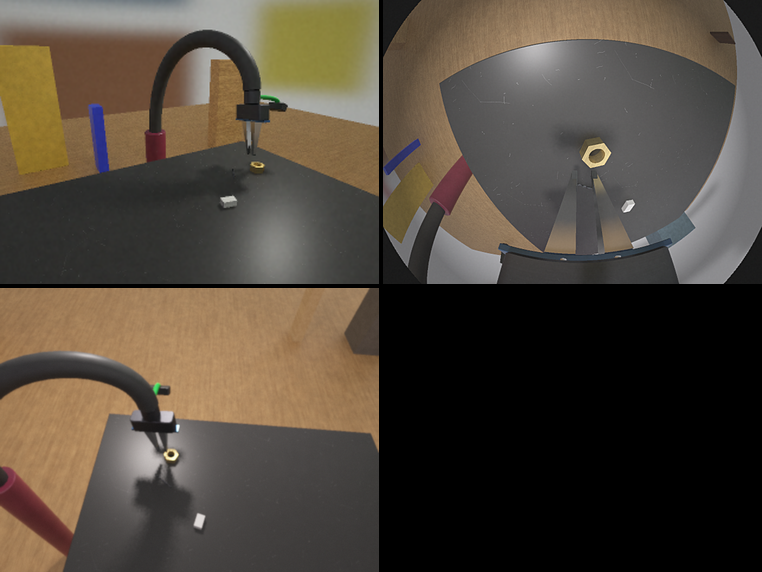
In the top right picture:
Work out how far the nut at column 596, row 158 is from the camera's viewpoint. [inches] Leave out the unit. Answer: 7.8
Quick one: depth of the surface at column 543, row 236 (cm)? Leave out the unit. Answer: 32.9
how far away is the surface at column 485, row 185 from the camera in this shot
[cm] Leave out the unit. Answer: 20.6
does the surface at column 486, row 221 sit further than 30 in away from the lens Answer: yes
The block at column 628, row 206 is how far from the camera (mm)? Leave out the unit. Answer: 278
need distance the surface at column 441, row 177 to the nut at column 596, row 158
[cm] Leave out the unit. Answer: 214.2
